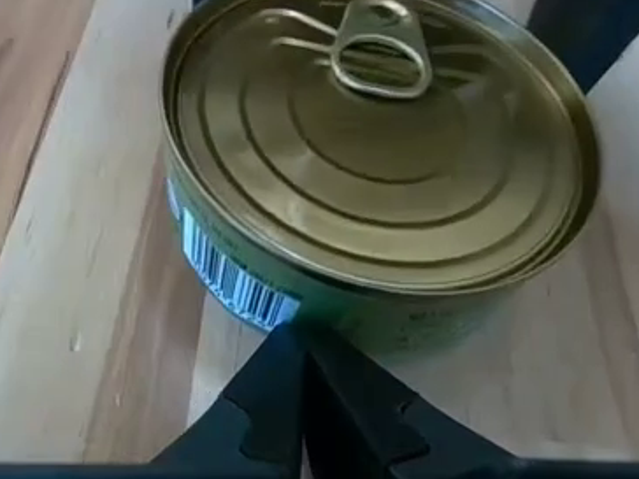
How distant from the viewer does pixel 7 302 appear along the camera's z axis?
107 mm

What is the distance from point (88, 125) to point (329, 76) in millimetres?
64

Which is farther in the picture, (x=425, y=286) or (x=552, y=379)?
(x=552, y=379)

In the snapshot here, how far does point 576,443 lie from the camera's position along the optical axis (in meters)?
0.118

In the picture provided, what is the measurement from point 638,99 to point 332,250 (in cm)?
13.9

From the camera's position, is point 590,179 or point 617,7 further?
point 617,7

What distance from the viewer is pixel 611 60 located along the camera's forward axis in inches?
5.40

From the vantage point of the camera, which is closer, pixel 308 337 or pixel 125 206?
pixel 308 337

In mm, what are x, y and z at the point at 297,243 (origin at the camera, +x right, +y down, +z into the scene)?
(-4, 1, 91)

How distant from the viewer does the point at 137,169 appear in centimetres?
13.1

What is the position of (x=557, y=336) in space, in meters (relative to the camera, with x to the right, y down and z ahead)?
(0.052, 0.021, 0.131)

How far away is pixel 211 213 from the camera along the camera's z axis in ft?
0.298

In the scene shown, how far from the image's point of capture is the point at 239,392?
0.240ft

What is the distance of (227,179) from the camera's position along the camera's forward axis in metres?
0.094

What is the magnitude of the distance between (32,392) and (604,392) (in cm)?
11.6

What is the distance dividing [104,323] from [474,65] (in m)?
0.091

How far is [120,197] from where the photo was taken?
0.126 m

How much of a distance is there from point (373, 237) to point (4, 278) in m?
0.075

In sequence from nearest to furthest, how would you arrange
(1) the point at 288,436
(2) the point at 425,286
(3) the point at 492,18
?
(1) the point at 288,436 → (2) the point at 425,286 → (3) the point at 492,18

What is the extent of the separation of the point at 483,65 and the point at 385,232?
0.157ft

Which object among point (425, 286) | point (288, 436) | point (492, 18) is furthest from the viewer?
point (492, 18)

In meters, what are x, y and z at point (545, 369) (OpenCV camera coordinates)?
(0.047, 0.028, 0.126)

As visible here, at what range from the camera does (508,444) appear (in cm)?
11.5
